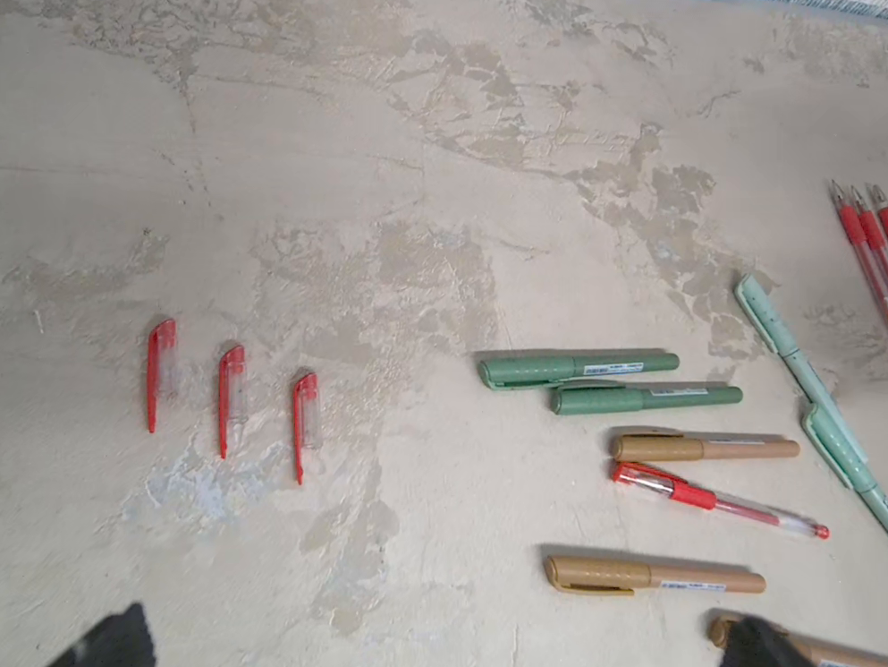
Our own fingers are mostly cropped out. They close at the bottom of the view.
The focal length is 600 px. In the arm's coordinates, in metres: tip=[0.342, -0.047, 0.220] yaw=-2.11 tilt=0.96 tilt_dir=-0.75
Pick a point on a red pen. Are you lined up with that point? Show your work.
Red pen: pixel (632, 474)
Going straight down, the gripper lands at: (298, 640)
Offset right in the image ~ 0.181 m
Offset up in the image ~ 0.078 m
Image right, in the arm's axes = (cos(yaw), sin(yaw)) = (cos(-2.11), sin(-2.11)) = (-0.513, -0.858)
Image up, in the arm's axes = (-sin(yaw), cos(yaw)) = (0.858, -0.513)
Move = offset right * image right + offset up * image up = 0.181 * (-0.513, -0.858) + 0.078 * (0.858, -0.513) = (-0.026, -0.195) m
Target = tip + move = (0.342, -0.047) + (-0.026, -0.195) = (0.316, -0.242) m
Distance to move = sqrt((-0.026)**2 + (-0.195)**2) = 0.197 m
Lined up (within 0.02 m)? 0.197 >= 0.02, so no
